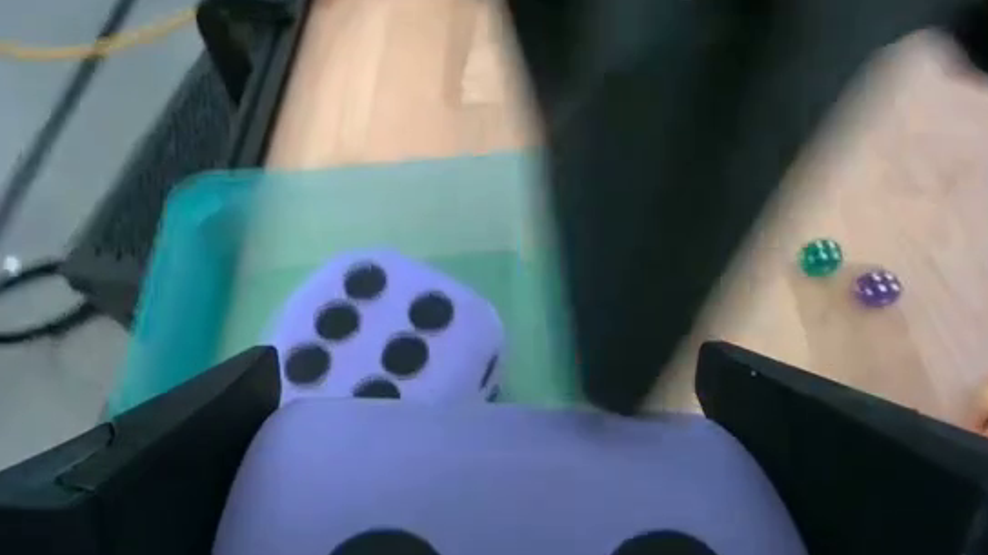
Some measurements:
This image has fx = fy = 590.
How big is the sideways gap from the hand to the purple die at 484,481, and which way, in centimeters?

Should be 0.4 cm to the left.

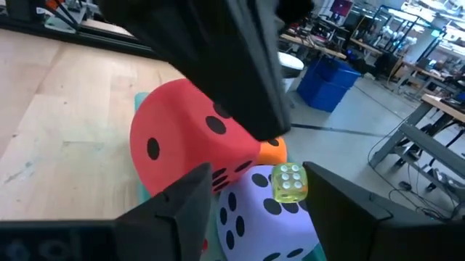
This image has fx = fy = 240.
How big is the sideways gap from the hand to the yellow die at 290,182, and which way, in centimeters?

Should be 1.5 cm to the right.

